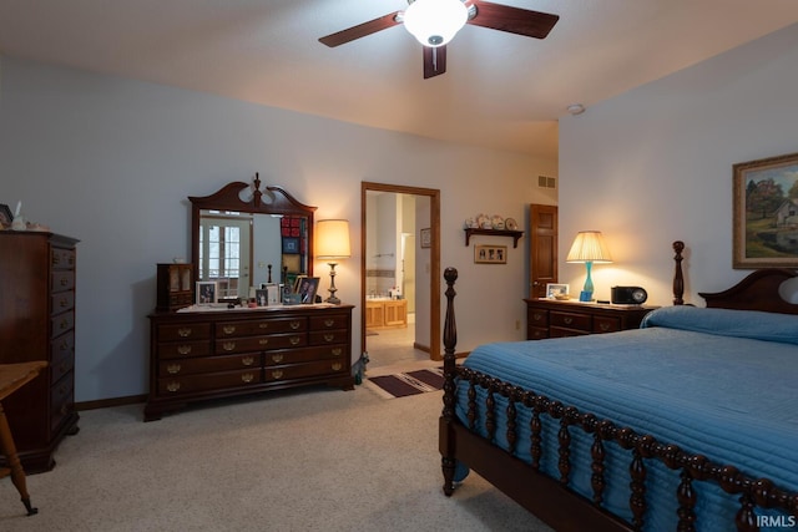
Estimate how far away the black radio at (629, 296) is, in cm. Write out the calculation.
Edge pixels: (610, 295), (647, 295)
Physical span: about 29.0 cm
Span in the image = 647 - 610 = 37 px
Focal length: about 410 px
Depth = focal length * physical span / span in the image = 410 * 29.0 / 37 = 321.4 cm
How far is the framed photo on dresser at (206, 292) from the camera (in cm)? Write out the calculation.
Edge pixels: (206, 281), (206, 304)
Physical span: about 19.1 cm
Span in the image = 304 - 281 = 23 px
Depth = focal length * physical span / span in the image = 410 * 19.1 / 23 = 340.5 cm
